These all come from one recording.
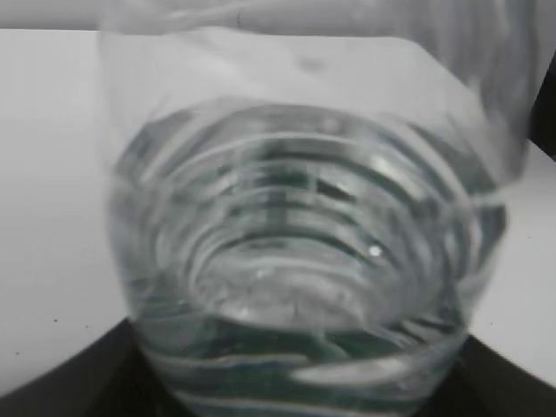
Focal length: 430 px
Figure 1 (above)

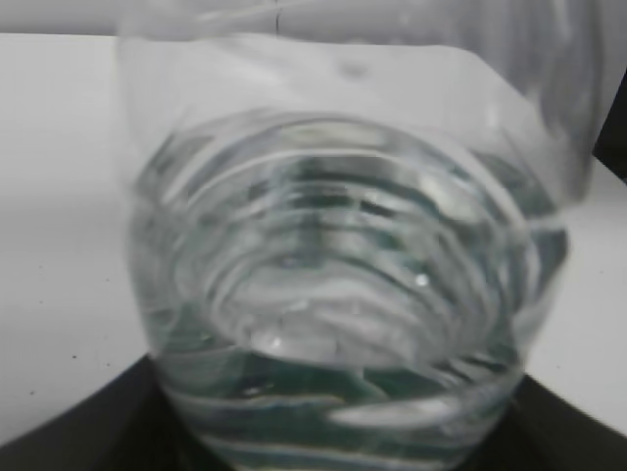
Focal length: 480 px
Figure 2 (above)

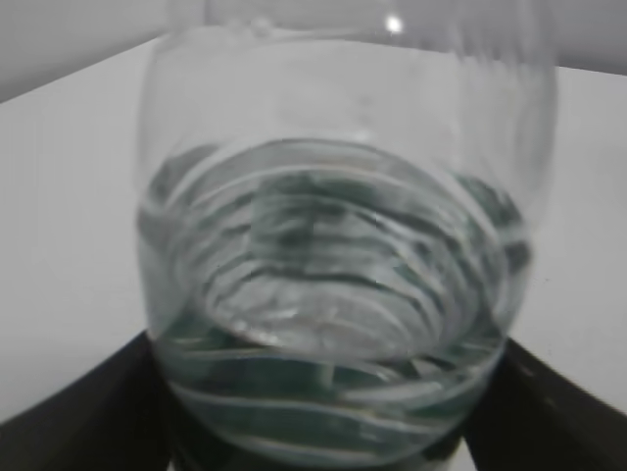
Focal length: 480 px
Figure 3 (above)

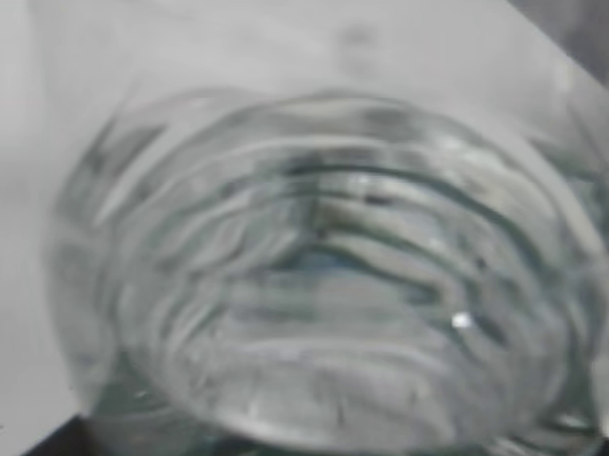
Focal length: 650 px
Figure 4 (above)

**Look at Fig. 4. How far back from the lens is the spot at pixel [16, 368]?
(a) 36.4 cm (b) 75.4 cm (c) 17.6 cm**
(c)

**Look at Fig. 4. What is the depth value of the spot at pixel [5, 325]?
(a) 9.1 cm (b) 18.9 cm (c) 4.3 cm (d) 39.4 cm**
(b)

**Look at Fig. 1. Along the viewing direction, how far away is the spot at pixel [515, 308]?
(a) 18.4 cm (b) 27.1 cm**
(a)

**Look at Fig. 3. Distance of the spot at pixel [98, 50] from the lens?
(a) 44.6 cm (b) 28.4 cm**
(a)

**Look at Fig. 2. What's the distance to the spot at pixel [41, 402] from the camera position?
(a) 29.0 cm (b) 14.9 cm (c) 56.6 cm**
(b)

